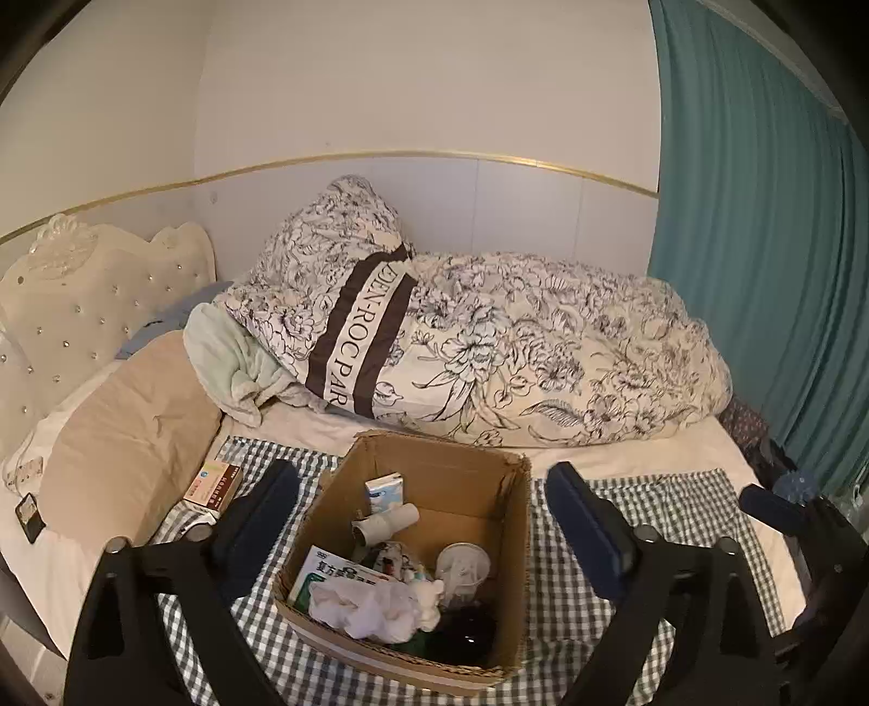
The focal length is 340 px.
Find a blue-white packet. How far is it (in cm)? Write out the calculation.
Pixel: (385, 489)
Opposite edges: (368, 497), (403, 489)
Size in the image = sqrt((403 - 368)^2 + (497 - 489)^2) = 36 px
Real size: about 5.1 cm
Depth = focal length * real size / size in the image = 340 * 5.1 / 36 = 48.2 cm
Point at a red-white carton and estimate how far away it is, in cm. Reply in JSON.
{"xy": [215, 483], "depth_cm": 46.8}
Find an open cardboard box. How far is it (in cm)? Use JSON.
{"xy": [434, 445], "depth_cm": 42.7}
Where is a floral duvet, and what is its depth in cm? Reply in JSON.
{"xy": [516, 347], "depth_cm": 61.7}
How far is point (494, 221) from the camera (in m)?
1.130
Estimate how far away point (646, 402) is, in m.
0.590
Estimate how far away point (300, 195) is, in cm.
118.3
